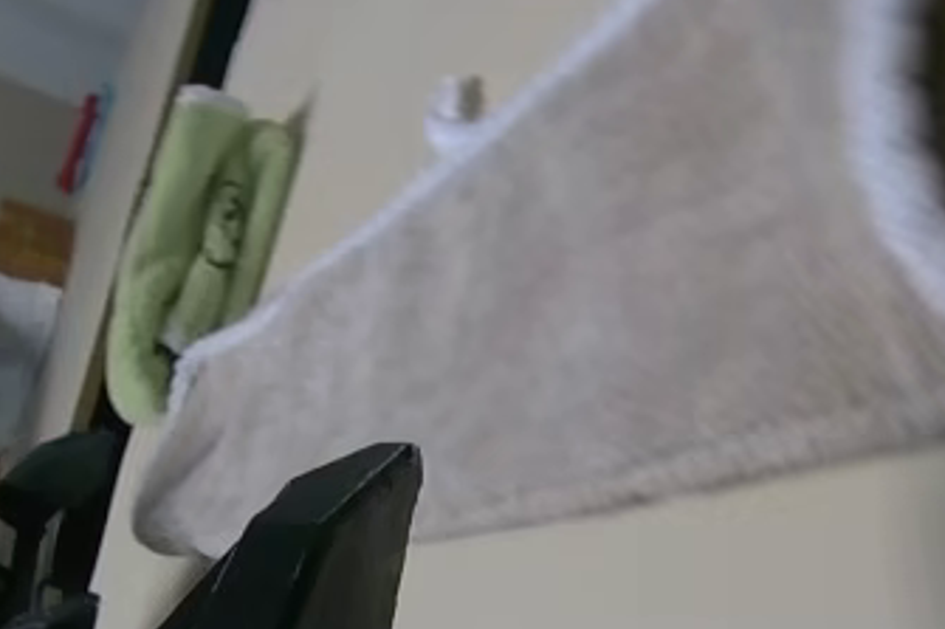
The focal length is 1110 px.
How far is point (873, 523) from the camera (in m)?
0.171
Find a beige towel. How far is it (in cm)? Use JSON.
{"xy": [937, 1], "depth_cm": 17.5}
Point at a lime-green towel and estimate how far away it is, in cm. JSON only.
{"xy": [212, 207], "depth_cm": 57.7}
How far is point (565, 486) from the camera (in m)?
0.250
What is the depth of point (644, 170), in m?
0.248
